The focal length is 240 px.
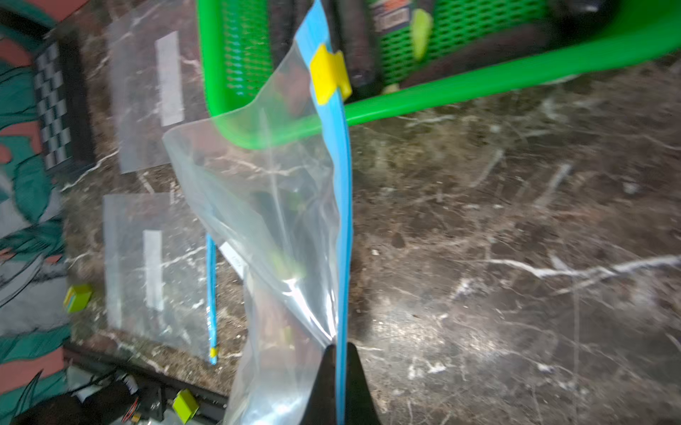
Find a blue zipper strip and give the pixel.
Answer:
[343,220]

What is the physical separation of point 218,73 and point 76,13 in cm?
58.0

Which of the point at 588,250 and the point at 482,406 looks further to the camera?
the point at 482,406

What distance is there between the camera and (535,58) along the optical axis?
0.143m

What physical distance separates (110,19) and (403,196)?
65.0cm

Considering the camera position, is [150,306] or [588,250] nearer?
[588,250]

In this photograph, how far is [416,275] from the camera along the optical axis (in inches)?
10.49

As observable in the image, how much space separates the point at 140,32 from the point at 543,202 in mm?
660

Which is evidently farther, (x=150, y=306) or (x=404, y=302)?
(x=150, y=306)

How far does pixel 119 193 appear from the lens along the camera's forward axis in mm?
480

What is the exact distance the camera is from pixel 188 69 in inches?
15.33

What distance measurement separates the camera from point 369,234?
28.6cm

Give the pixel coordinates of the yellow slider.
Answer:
(330, 75)

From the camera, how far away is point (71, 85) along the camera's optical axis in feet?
1.606

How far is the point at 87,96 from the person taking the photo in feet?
1.669

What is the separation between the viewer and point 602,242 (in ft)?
0.676

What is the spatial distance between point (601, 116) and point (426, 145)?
5.49 inches

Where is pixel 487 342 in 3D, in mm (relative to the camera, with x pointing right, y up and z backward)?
(153, -118, -243)

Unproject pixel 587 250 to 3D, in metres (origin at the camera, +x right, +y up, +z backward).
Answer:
(0.222, -0.026, -0.210)
